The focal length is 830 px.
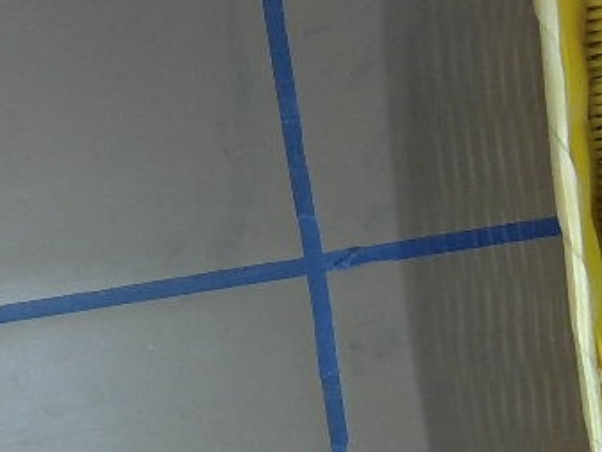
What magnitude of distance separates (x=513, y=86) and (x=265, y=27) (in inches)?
5.12

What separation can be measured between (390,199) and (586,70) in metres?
0.114

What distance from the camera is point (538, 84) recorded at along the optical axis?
0.441 metres

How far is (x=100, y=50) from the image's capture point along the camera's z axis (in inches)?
17.09

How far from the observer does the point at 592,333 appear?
381mm

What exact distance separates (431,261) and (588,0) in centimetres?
14.9

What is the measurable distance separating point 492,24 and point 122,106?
0.635 feet

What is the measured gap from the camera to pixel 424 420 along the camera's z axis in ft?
1.492

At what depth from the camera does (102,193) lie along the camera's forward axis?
440 mm

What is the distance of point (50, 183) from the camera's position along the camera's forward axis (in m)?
0.439

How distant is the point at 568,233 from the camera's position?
1.240ft

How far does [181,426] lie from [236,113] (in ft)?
0.570

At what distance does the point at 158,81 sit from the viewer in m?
0.436

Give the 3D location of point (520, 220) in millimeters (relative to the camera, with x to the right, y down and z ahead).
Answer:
(114, -2, 447)

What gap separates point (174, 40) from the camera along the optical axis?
435mm

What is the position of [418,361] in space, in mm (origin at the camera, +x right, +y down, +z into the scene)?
(63, 73, 452)

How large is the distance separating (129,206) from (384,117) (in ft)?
0.466

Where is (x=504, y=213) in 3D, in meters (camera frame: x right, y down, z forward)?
(0.105, -0.006, 0.446)
